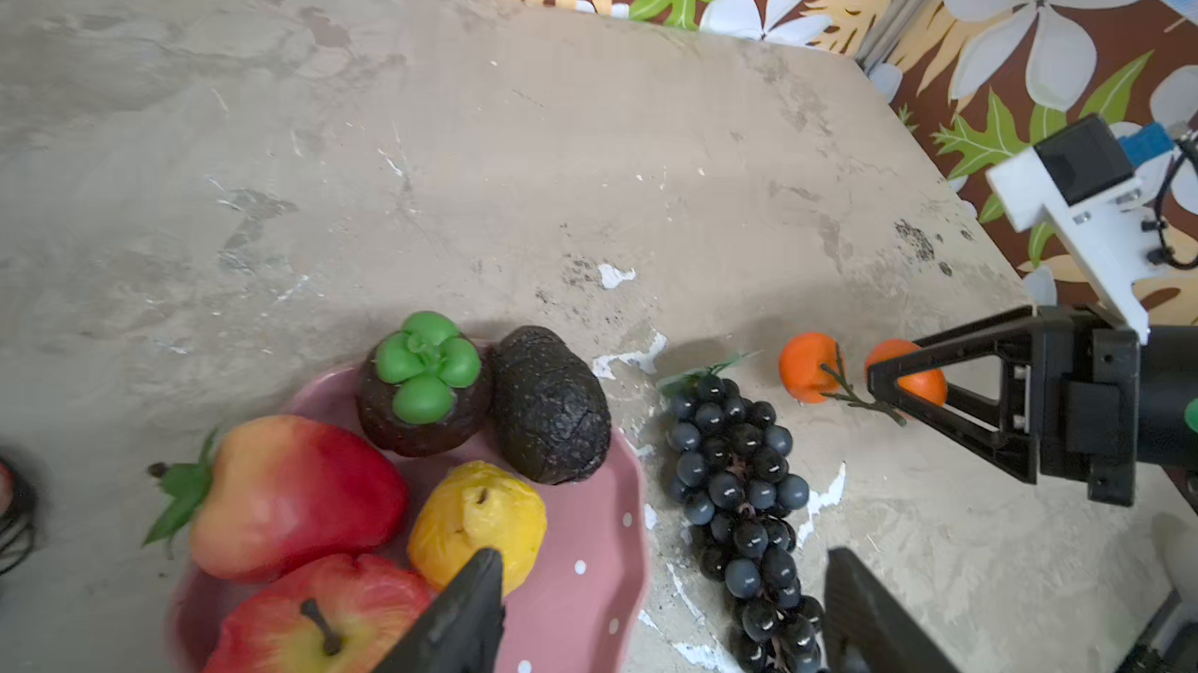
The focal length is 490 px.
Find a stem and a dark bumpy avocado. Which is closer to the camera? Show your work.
Stem: at (313, 616), depth ≈ 15.2 cm
Dark bumpy avocado: at (548, 396), depth ≈ 23.2 cm
Compare the depths: 15.2 < 23.2
Answer: stem
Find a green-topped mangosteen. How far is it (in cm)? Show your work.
Pixel: (423, 378)
Endpoints: (377, 344), (466, 439)
Apparent span = sqrt((466 - 377)^2 + (439 - 344)^2) = 130 px
Real span ≈ 5.7 cm
Distance from the camera = focal length * real span / apparent span = 490 * 5.7 / 130 = 21.5 cm
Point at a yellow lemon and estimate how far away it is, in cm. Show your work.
Pixel: (486, 511)
Endpoints: (424, 505), (534, 560)
Apparent span = sqrt((534 - 424)^2 + (560 - 505)^2) = 123 px
Real span ≈ 5.2 cm
Distance from the camera = focal length * real span / apparent span = 490 * 5.2 / 123 = 20.7 cm
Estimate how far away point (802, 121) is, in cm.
60.5
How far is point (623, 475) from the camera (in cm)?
27.7
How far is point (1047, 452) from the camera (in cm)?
20.6
